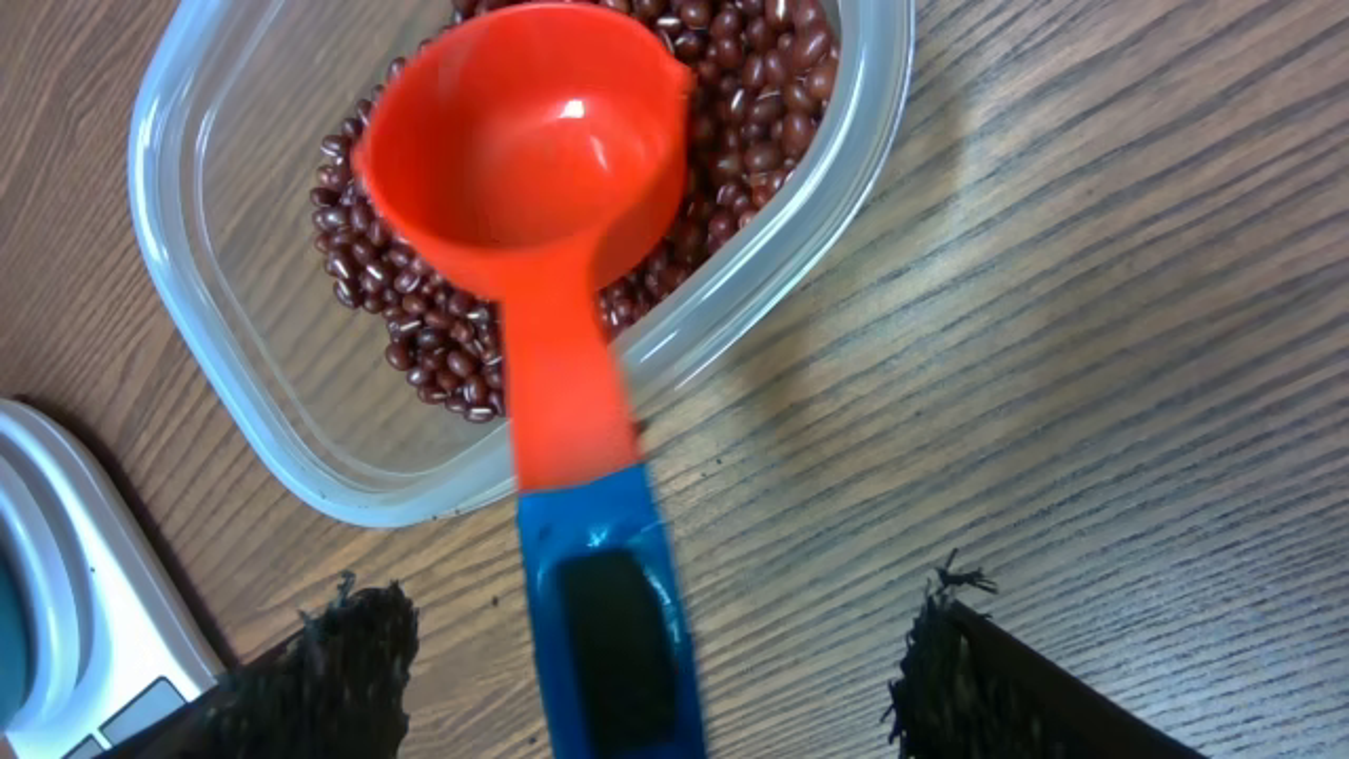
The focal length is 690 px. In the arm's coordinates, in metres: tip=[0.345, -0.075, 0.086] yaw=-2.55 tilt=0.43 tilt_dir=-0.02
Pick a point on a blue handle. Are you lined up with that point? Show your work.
Blue handle: pixel (601, 589)
Spot straight below the gripper: (797, 447)
Error right in the image ~ -0.015 m
Error up in the image ~ -0.001 m
Image right, in the arm's axes = (cos(yaw), sin(yaw)) = (cos(-2.55), sin(-2.55)) = (-0.830, -0.558)
Image up, in the arm's axes = (-sin(yaw), cos(yaw)) = (0.558, -0.830)
Move = error right * image right + error up * image up = -0.015 * (-0.830, -0.558) + (-0.001) * (0.558, -0.830) = (0.012, 0.009) m
Goal = tip + move = (0.345, -0.075) + (0.012, 0.009) = (0.357, -0.066) m
Length of the move = sqrt(0.012**2 + 0.009**2) = 0.015 m
Lined up (within 0.02 m)? 0.015 < 0.02, so yes
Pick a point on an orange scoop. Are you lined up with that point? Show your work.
Orange scoop: pixel (521, 146)
Spot straight below the gripper: (797, 447)
Error right in the image ~ -0.059 m
Error up in the image ~ 0.075 m
Image right, in the arm's axes = (cos(yaw), sin(yaw)) = (cos(-2.55), sin(-2.55)) = (-0.830, -0.558)
Image up, in the arm's axes = (-sin(yaw), cos(yaw)) = (0.558, -0.830)
Move = error right * image right + error up * image up = -0.059 * (-0.830, -0.558) + 0.075 * (0.558, -0.830) = (0.091, -0.029) m
Goal = tip + move = (0.345, -0.075) + (0.091, -0.029) = (0.436, -0.104) m
Length of the move = sqrt(0.091**2 + (-0.029)**2) = 0.096 m
Lined up (within 0.02 m)? 0.096 >= 0.02, so no
